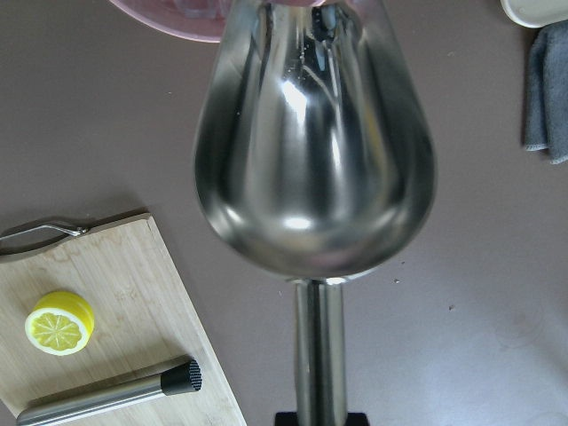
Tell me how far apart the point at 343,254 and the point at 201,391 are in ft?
1.331

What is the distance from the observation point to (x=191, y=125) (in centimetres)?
36.6

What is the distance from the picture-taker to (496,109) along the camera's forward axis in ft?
1.237

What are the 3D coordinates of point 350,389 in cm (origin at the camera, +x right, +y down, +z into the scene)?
(7.9, 21.6, 49.9)

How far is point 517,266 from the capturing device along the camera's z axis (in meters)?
0.446

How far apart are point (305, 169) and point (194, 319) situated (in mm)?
351

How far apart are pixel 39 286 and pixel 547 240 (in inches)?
20.47

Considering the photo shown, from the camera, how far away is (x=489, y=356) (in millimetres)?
493

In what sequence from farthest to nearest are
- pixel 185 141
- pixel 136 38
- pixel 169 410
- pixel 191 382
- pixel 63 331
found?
pixel 169 410
pixel 191 382
pixel 63 331
pixel 185 141
pixel 136 38

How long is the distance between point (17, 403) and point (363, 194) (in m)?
0.510

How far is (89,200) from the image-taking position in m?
0.386

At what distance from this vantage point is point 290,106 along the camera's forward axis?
11.6 centimetres

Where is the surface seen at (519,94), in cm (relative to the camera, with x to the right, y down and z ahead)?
(21.4, -10.7, 37.3)

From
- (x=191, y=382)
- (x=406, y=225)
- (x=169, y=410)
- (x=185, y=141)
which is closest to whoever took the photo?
(x=406, y=225)

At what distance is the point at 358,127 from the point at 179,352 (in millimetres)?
391

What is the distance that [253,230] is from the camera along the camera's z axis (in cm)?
12.7

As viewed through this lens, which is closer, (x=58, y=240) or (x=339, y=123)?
(x=339, y=123)

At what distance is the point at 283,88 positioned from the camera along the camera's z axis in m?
0.116

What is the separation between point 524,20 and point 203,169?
0.336m

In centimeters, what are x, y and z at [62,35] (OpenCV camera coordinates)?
(-18.0, -14.2, 33.1)

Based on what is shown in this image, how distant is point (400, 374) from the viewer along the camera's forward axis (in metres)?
0.495

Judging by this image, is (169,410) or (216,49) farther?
(169,410)

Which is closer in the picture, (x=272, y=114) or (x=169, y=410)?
(x=272, y=114)
